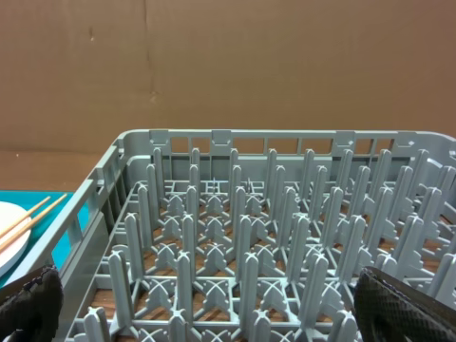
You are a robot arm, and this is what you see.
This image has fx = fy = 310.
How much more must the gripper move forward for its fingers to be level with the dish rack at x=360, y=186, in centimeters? 28.6 centimetres
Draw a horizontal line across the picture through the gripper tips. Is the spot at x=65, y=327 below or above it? below
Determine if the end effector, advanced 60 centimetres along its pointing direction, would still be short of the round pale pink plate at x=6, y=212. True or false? false
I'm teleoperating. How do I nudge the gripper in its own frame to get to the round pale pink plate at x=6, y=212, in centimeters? 26.2 centimetres to the left, then 14.4 centimetres down, then 26.4 centimetres forward
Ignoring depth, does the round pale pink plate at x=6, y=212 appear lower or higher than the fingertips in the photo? higher
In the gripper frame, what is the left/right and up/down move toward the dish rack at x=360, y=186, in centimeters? 19.8 centimetres to the right, then 11.6 centimetres down
